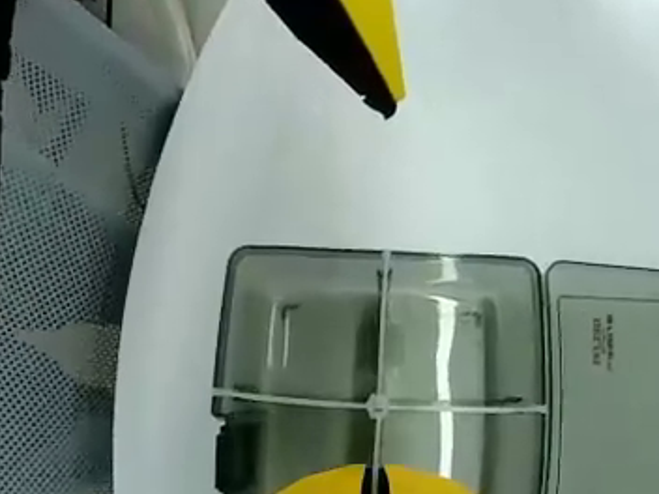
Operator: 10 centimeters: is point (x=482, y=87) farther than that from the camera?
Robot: Yes
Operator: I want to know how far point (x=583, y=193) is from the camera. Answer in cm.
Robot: 19.2 centimeters
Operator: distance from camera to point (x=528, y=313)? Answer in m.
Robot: 0.136 meters
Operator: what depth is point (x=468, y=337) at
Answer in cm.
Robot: 16.9 centimeters
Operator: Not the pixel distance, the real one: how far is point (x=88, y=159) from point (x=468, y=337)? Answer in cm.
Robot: 24.0 centimeters
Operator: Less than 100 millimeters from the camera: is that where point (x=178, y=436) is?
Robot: No
